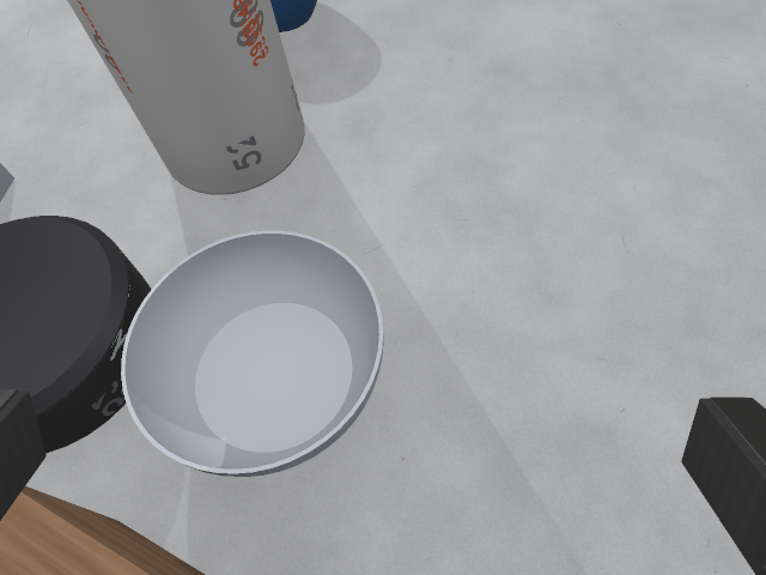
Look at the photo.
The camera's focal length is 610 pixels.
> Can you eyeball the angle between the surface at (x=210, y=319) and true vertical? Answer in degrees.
About 37°
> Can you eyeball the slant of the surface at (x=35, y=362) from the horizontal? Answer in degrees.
About 0°
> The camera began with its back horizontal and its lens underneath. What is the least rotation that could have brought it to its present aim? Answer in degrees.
About 31°
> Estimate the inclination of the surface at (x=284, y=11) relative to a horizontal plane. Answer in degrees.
About 74°
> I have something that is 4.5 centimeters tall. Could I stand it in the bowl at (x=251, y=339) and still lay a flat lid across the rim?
No
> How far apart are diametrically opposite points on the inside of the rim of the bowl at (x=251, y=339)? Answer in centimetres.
About 8.2 centimeters
